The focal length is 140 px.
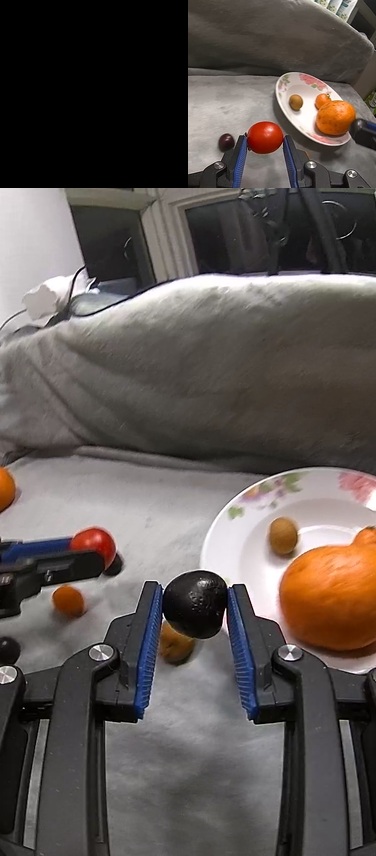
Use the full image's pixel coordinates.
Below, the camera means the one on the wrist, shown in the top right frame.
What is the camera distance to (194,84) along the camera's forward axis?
7.95 inches

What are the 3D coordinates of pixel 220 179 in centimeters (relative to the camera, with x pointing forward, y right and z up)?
(6.3, -3.5, -5.0)

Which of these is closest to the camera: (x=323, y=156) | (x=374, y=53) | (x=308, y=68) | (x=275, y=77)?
(x=323, y=156)

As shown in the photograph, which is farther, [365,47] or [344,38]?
[365,47]

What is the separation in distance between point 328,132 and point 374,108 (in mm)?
695

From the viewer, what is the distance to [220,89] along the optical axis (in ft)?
0.724

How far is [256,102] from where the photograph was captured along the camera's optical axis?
232mm

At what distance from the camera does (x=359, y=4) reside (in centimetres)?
107.6

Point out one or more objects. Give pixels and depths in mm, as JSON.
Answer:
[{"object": "red tomato", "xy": [265, 137], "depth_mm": 110}, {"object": "dark plum", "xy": [226, 142], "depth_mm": 142}]

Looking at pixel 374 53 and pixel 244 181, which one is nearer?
pixel 244 181

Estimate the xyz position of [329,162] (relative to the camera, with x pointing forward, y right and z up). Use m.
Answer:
(0.199, 0.083, -0.111)

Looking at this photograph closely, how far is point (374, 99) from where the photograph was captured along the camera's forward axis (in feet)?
2.298

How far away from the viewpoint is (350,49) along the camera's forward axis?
1.205 feet

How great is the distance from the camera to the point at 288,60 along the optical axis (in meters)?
0.299

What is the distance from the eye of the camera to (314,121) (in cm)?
25.6

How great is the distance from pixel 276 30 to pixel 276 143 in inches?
7.70

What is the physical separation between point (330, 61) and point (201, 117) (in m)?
0.347

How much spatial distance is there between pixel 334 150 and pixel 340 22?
0.293 m
